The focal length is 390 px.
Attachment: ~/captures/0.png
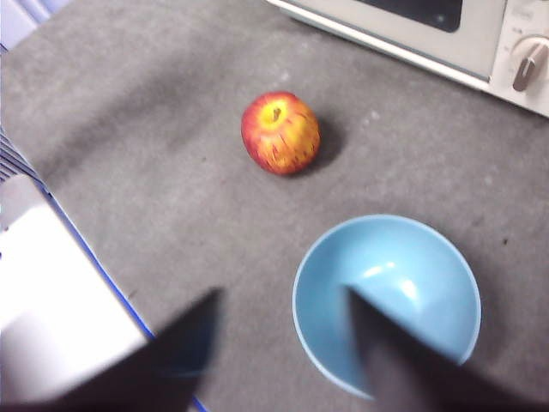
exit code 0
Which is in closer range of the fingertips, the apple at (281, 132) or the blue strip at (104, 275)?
the apple
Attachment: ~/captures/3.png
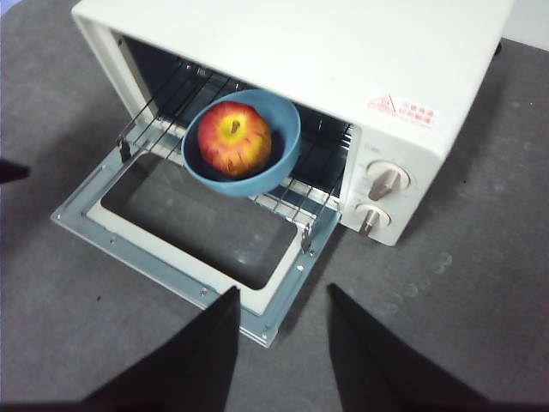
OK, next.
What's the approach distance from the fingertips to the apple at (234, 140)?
25.1 cm
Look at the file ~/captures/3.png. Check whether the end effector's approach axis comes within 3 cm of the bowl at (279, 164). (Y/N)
Y
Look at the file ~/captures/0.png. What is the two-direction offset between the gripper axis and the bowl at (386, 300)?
8.3 cm right / 11.0 cm down
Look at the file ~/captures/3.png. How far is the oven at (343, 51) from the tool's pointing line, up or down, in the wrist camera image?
7.4 cm up
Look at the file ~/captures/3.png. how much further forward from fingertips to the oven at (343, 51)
23.6 cm
